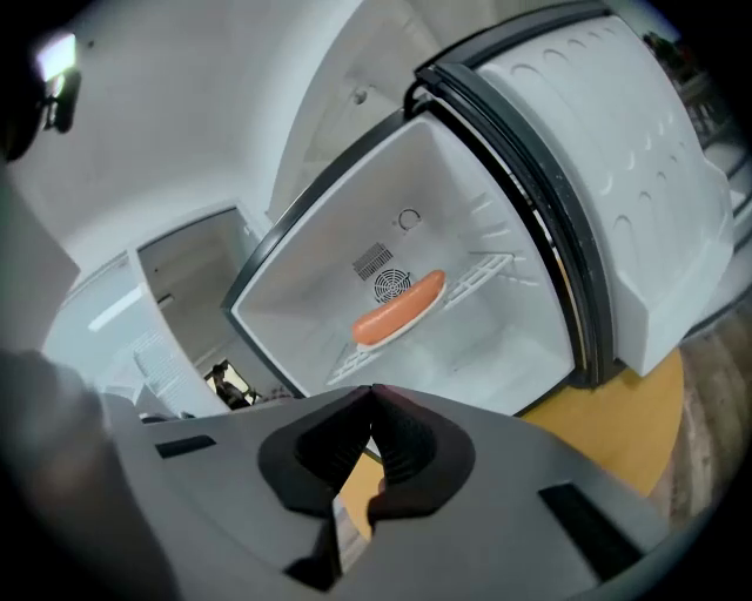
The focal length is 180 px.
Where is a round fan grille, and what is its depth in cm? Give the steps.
Pixel: (393, 282)
Edges: (375, 291), (407, 274)
Span in pixels = sqrt((407 - 375)**2 + (291 - 274)**2) = 36 px
True span ~ 8.1 cm
Depth = focal length * true span / span in pixels = 180 * 8.1 / 36 = 40.5 cm
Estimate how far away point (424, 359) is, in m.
0.431
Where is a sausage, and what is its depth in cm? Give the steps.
Pixel: (384, 319)
Edges: (354, 339), (445, 281)
Span in pixels = sqrt((445 - 354)**2 + (339 - 281)**2) = 108 px
True span ~ 16.1 cm
Depth = focal length * true span / span in pixels = 180 * 16.1 / 108 = 26.8 cm
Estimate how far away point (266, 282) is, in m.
0.232
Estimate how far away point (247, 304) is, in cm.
23.9
